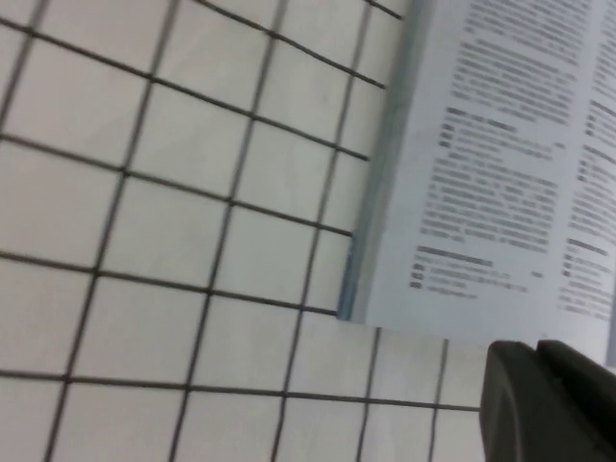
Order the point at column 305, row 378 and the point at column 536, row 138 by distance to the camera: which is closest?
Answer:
The point at column 305, row 378.
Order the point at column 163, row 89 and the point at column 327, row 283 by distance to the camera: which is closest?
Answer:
The point at column 163, row 89.
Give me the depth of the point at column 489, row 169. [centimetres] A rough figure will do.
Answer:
~35 cm.
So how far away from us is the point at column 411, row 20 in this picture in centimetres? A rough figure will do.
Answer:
~32 cm.
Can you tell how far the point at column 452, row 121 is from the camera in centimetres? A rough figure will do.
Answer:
~33 cm.
